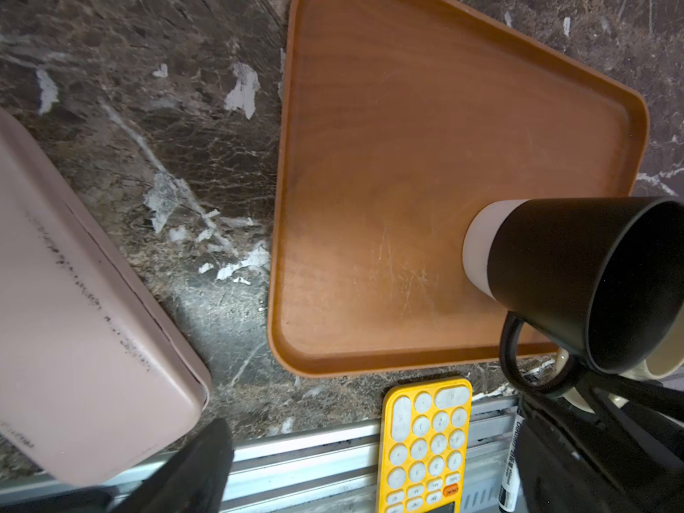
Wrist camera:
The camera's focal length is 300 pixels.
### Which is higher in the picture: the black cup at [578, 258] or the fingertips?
the black cup at [578, 258]

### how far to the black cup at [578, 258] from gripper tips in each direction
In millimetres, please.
102 to the right, 26 up, 67 forward

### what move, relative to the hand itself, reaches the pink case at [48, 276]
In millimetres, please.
128 to the left, 30 up, 46 forward

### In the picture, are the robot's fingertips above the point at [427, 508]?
yes

